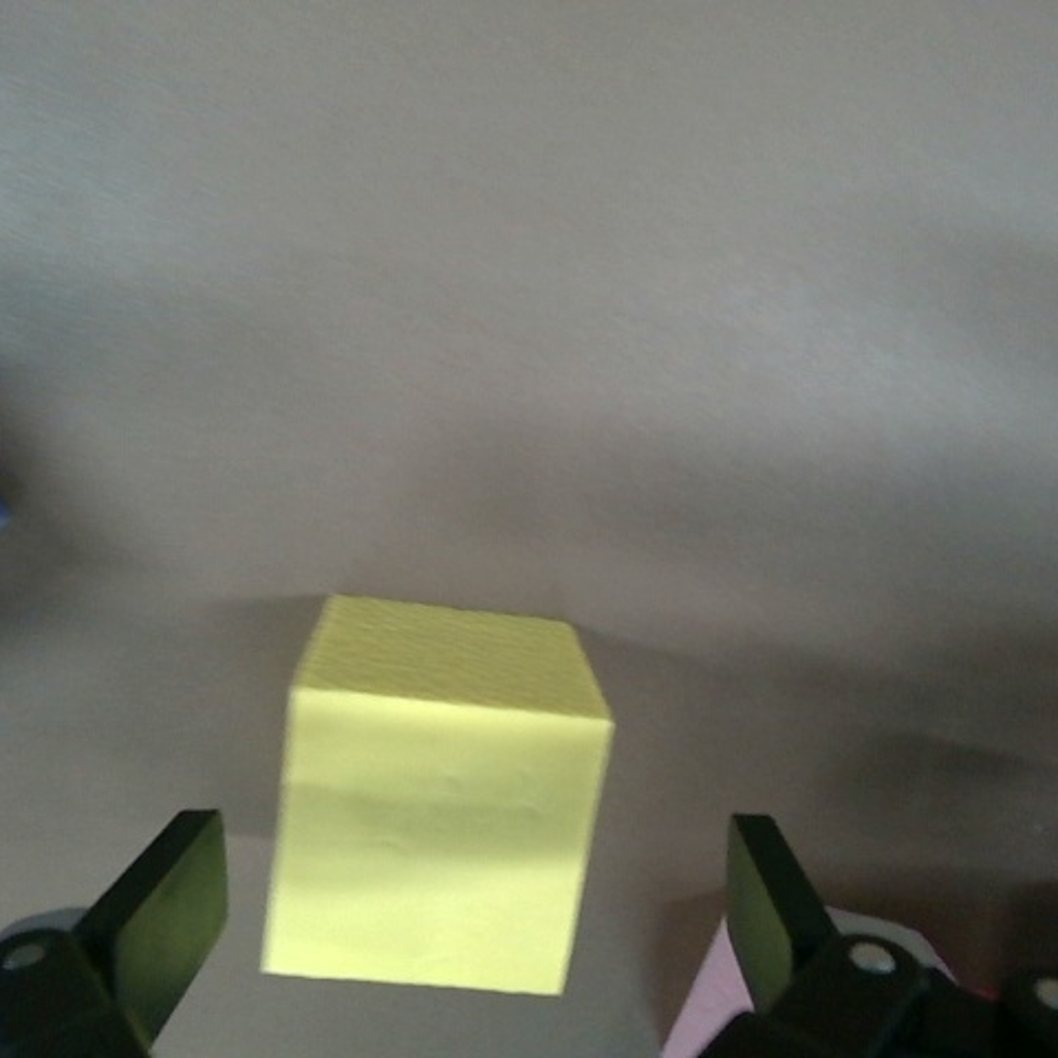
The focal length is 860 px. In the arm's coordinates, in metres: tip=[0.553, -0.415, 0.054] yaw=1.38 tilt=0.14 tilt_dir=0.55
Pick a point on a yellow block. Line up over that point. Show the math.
Yellow block: pixel (446, 728)
Going straight down, the gripper lands at: (475, 856)
Gap right in the image ≈ -0.004 m
Gap up in the image ≈ 0.027 m
Image right, in the arm's axes = (cos(yaw), sin(yaw)) = (cos(1.38), sin(1.38)) = (0.190, 0.982)
Image up, in the arm's axes = (-sin(yaw), cos(yaw)) = (-0.982, 0.190)
Move = gap right × image right + gap up × image up = -0.004 × (0.190, 0.982) + 0.027 × (-0.982, 0.190) = (-0.027, 0.001) m
Goal = tip + move = (0.553, -0.415) + (-0.027, 0.001) = (0.526, -0.414) m
Length of the move = √((-0.027)² + 0.001²) = 0.027 m
Lined up before the move (within 0.02 m)? 0.027 ≥ 0.02, so no
